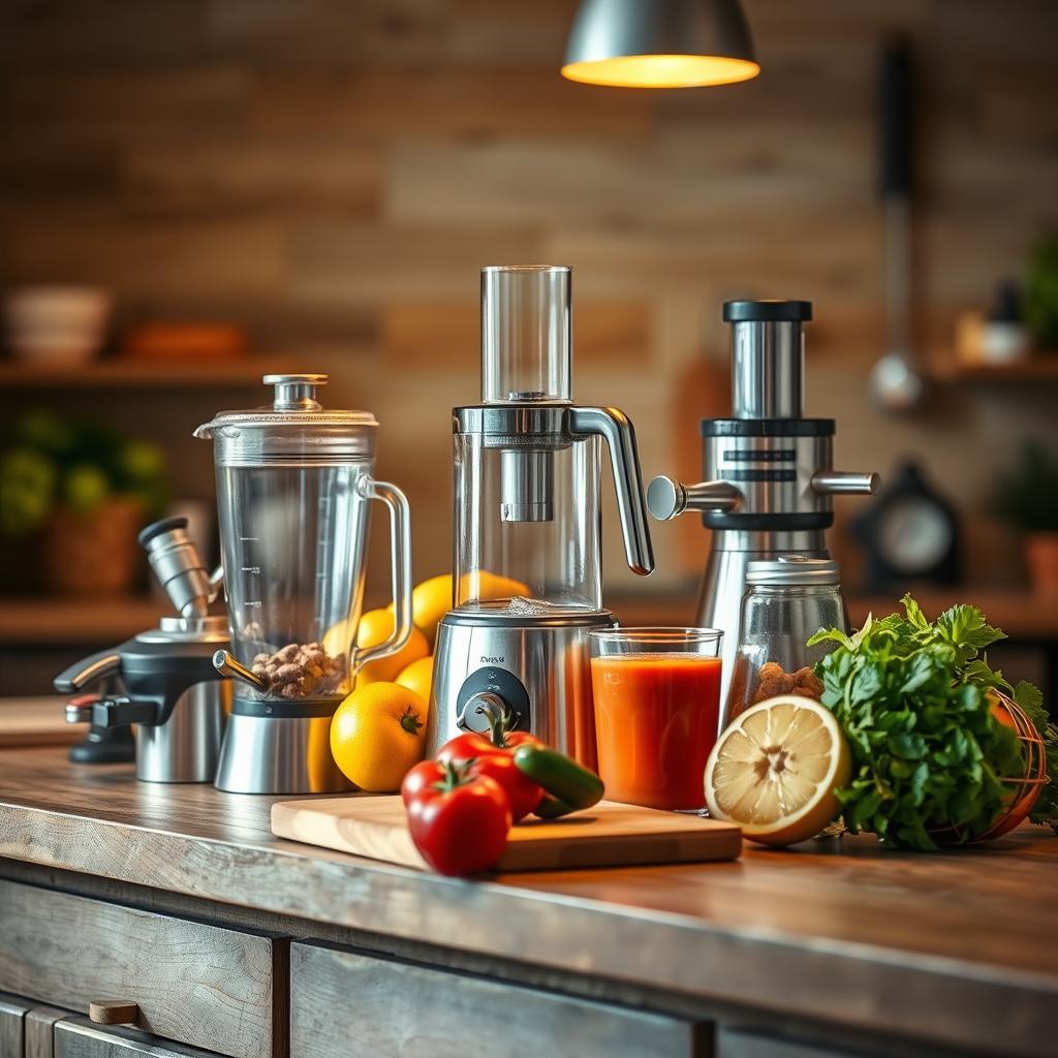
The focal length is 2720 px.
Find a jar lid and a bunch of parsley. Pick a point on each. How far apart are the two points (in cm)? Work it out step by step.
Jar lid: at (292, 428), depth ≈ 192.5 cm
Bunch of parsley: at (927, 727), depth ≈ 166.0 cm
Gap across the image ≈ 45.3 cm
Depth gap = 192.5 − 166.0 = 26.5 cm
Total distance = √(gap across the image² + depth gap²) = √(45.3² + 26.5²) = 52.5 cm
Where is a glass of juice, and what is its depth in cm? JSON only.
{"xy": [655, 713], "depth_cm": 177.1}
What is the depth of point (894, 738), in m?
1.658
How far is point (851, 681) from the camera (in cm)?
168.5
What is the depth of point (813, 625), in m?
1.779
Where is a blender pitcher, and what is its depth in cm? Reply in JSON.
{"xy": [297, 578], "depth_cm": 194.3}
